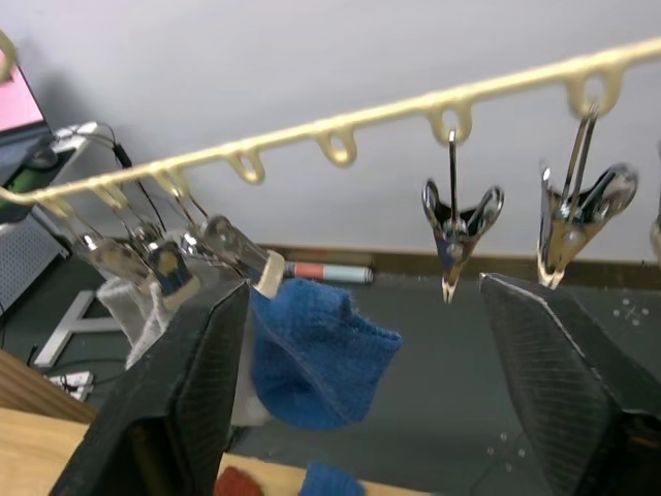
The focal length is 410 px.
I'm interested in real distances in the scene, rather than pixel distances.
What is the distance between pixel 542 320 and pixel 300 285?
0.14 meters

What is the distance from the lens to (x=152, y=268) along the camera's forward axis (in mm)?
193

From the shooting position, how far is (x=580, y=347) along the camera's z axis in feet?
0.22

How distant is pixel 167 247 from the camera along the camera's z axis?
0.19 metres

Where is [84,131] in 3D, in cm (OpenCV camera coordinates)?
(-57.5, -25.5, 93.0)

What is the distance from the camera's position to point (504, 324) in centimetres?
9.0

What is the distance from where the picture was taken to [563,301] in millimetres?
77

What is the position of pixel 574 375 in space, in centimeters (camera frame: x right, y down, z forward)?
(4.0, 2.2, 6.7)

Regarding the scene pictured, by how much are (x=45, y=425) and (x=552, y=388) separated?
0.46 meters

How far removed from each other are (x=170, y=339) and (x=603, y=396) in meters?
0.07

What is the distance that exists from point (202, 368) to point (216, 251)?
11.7 cm

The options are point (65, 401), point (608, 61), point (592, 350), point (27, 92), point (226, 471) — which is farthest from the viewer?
point (27, 92)

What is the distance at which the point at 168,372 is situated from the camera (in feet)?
0.21

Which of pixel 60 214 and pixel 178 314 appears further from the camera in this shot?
pixel 60 214

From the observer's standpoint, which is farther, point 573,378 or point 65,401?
point 65,401

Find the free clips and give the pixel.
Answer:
(454,222)

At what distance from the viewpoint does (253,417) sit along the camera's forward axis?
0.31m

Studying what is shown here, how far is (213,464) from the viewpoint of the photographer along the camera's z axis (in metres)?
0.07
